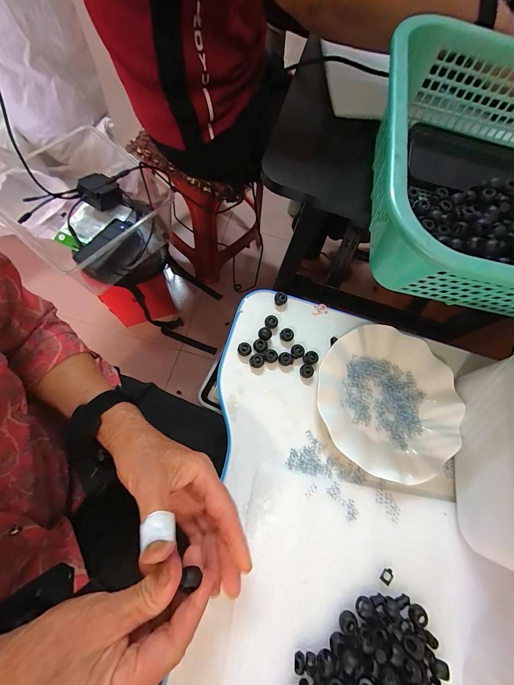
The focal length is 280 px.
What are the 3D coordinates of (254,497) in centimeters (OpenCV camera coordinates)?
(-0.2, 17.7, 31.5)

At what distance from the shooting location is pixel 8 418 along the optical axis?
0.889 ft

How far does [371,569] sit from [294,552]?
8.5 cm

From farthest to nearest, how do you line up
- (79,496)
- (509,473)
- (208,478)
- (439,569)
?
(79,496), (439,569), (509,473), (208,478)

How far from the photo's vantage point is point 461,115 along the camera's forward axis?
0.347 m

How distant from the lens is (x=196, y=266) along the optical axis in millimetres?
1076

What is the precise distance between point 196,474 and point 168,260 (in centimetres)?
101.7

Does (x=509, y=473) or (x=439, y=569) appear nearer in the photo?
(x=509, y=473)

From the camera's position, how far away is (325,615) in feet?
0.919

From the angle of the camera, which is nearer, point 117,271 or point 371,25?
point 371,25

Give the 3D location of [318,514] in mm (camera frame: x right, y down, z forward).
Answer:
(67, 190, 305)

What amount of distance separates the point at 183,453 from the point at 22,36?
122.8 centimetres

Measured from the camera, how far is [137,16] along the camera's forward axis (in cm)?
41.9

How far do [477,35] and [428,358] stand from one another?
0.348 meters

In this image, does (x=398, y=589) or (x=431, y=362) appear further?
(x=431, y=362)

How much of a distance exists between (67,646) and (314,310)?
1.249 feet

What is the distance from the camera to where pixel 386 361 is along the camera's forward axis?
14.81 inches

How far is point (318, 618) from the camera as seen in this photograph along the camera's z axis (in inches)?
10.96

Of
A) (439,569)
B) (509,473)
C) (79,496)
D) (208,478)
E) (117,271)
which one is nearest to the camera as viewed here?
(208,478)

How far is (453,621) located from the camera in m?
0.289

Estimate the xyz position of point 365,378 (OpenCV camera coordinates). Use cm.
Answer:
(14.3, 4.8, 36.4)

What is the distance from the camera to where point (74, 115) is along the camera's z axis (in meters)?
0.947

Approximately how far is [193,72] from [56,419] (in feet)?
1.992
